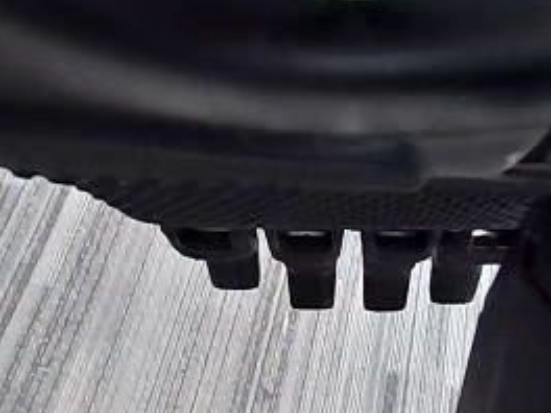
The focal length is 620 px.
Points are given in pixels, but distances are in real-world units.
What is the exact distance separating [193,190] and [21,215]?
0.70 meters

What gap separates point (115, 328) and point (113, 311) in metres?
0.02

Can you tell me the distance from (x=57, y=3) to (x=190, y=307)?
0.65 m

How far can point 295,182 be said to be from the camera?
6.4 centimetres

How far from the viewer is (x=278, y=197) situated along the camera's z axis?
0.07 m

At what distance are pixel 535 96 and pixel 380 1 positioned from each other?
0.01 meters

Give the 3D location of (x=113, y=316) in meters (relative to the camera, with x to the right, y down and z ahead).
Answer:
(-0.170, 0.118, 0.674)

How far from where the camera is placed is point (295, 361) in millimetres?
665

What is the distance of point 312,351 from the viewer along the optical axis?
0.67m

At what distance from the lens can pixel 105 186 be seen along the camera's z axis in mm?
78

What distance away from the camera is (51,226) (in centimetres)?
72.2

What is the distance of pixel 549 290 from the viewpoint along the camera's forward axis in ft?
0.19

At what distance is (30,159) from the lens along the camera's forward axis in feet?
0.22

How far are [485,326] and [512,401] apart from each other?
0.01m

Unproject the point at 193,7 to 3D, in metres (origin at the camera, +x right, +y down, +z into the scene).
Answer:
(-0.006, -0.015, 0.054)

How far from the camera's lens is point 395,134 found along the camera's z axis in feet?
0.18

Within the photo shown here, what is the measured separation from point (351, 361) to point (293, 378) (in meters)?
0.07

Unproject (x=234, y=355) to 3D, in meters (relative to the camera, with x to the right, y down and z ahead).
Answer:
(-0.045, 0.160, 0.662)
